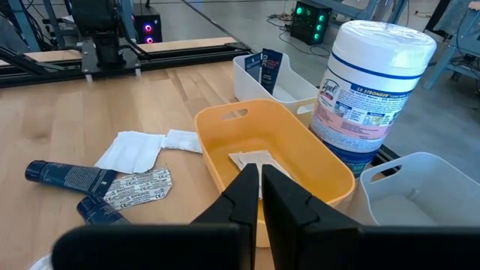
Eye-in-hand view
fingers-to-dark tube near (88, 180) vertical offset, tool frame (cm)	down: 11.9
TCP lateral offset to the yellow tray near (262, 127) (cm)	right: 2.9
the dark tube near (88, 180) left or right of hand	left
